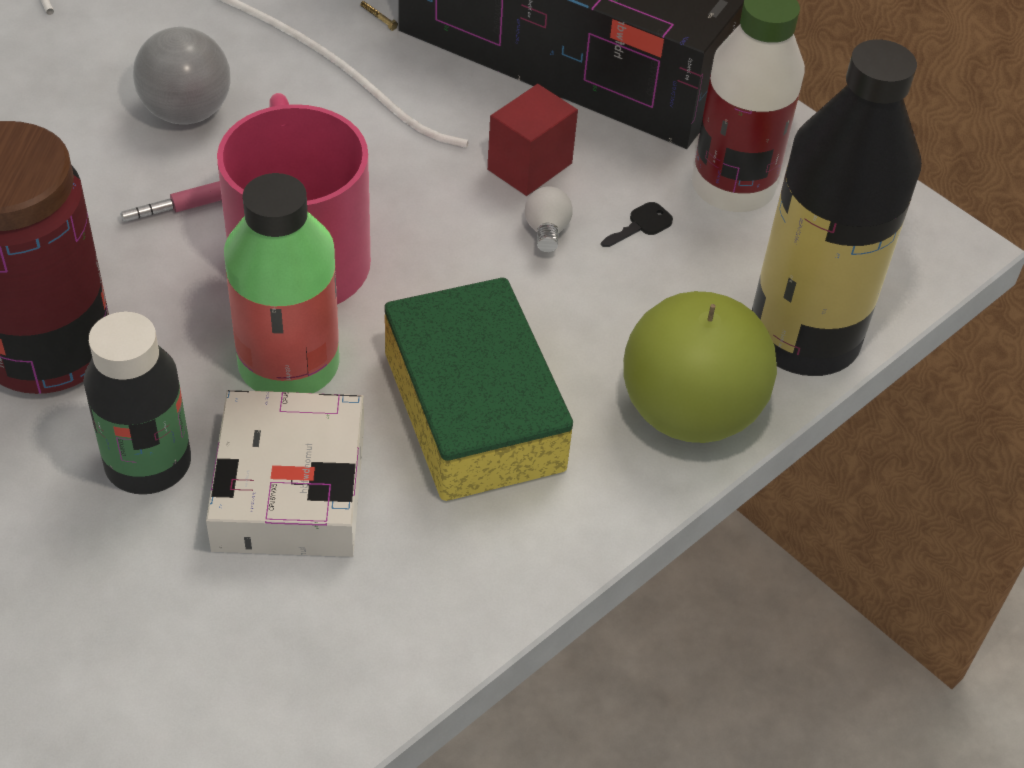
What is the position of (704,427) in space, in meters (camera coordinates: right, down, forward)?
(0.095, 0.021, 0.791)

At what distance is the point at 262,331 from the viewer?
2.606 feet

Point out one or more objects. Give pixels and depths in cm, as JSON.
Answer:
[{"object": "sponge", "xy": [476, 388], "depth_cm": 79.3}]

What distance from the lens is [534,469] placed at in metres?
0.800

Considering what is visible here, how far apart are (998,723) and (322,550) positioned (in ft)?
3.689

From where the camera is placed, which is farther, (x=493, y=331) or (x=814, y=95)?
(x=814, y=95)

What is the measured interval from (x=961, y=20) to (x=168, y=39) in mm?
633

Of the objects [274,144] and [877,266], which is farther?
[274,144]

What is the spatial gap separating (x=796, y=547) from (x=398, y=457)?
1051mm

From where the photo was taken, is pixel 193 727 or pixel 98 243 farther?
pixel 98 243

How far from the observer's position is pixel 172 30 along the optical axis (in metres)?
0.932

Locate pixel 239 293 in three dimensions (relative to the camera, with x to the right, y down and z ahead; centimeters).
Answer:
(-13.3, -4.4, 78.2)

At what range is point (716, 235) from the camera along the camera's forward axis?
92.7cm

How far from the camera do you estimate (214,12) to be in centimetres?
103.3

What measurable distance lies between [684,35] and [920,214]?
175 mm

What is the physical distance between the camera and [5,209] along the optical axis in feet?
2.382

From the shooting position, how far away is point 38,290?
76.5cm

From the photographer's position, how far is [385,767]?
0.708m
